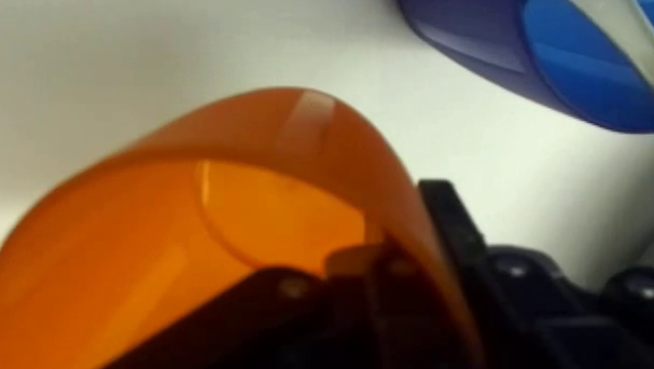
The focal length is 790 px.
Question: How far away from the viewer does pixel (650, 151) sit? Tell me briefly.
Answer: Maybe 12 in.

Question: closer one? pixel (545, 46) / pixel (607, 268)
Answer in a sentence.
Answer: Pixel (545, 46) is nearer the lens.

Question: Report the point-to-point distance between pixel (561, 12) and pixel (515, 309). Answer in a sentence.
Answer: The distance is about 6 in.

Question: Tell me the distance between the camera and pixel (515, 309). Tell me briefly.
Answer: About 5 in.

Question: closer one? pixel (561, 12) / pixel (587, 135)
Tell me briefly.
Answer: Going with pixel (561, 12).

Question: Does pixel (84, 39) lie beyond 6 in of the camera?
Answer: Yes

